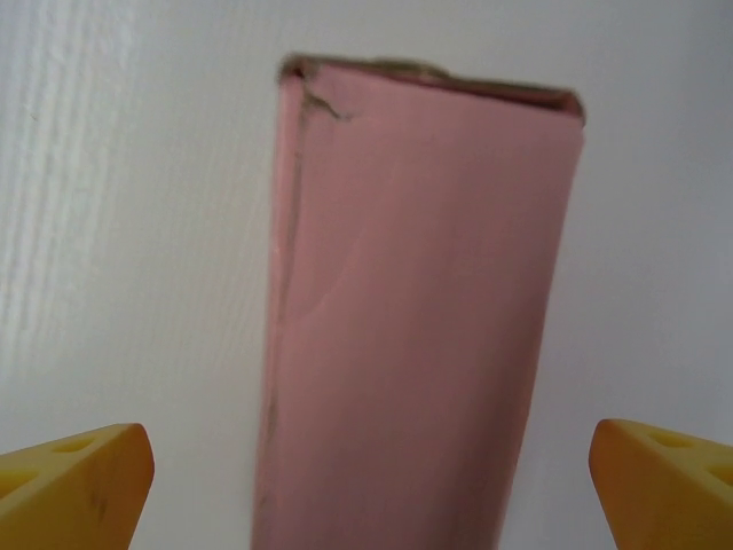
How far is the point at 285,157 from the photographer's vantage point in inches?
5.79

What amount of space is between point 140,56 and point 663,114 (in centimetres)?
18.4

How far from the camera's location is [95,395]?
152mm

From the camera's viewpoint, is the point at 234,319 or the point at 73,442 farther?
the point at 234,319

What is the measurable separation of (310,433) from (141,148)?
0.115 meters

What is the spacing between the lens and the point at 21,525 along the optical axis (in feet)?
0.201

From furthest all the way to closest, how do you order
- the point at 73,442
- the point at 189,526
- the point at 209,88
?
the point at 189,526, the point at 209,88, the point at 73,442

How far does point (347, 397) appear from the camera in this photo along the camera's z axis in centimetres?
16.7

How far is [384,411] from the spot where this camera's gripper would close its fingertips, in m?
0.079

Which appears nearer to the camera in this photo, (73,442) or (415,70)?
(73,442)

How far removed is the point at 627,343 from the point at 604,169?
73mm

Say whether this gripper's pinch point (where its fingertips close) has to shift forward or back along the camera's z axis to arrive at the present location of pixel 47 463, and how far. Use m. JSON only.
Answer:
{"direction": "back", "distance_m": 0.020}

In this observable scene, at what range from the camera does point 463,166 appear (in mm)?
157

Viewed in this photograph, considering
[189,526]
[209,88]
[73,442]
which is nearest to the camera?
[73,442]

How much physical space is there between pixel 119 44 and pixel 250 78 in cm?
3.9

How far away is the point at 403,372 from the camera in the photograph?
0.168 metres

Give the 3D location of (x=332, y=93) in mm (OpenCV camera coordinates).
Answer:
(-12, -59, 145)

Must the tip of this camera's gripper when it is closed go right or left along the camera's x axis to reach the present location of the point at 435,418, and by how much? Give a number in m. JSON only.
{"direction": "right", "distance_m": 0.025}

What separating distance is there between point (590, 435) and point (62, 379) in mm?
205

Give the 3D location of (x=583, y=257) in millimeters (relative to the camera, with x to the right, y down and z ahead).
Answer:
(84, -7, 173)

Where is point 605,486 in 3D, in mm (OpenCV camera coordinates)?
(48, 43, 90)

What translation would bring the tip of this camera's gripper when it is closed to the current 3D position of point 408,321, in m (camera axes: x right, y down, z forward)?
(0.013, -0.018, 0.071)

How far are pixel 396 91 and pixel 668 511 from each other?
131mm

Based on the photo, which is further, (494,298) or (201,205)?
(494,298)

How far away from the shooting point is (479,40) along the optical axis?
15.0 centimetres

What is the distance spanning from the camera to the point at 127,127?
13.8 cm

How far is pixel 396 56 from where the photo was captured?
14.7 cm
